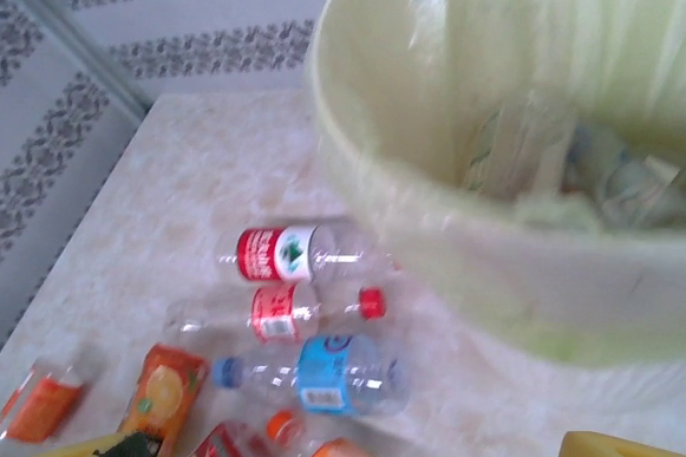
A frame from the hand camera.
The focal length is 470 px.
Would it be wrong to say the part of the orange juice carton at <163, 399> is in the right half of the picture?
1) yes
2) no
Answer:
1
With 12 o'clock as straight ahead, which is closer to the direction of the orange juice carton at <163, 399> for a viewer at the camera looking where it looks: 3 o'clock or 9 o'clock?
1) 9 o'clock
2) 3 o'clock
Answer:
1
